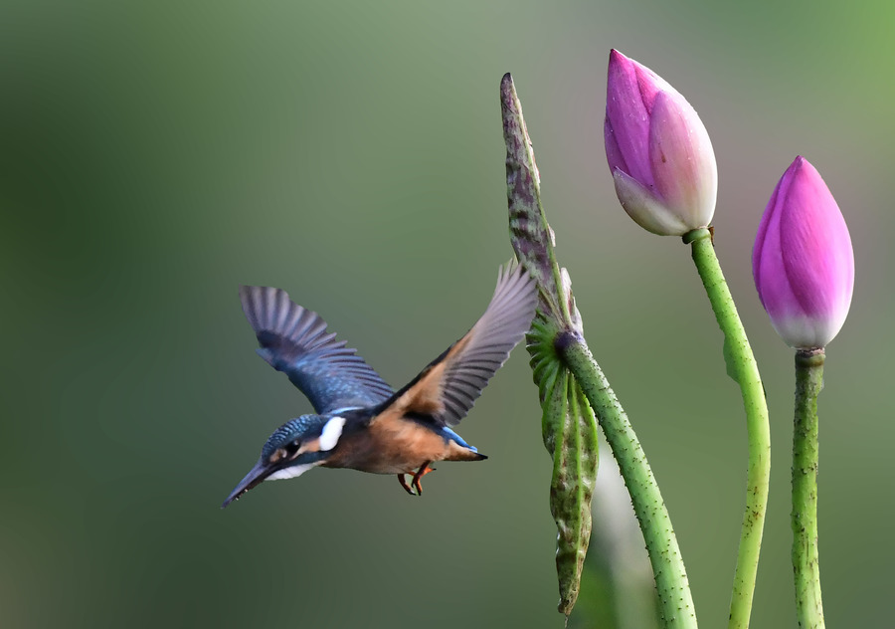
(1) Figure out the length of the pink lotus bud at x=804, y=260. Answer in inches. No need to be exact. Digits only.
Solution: 4
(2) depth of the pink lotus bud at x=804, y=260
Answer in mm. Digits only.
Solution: 663
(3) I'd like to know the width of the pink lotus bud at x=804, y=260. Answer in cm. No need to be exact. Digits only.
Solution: 5
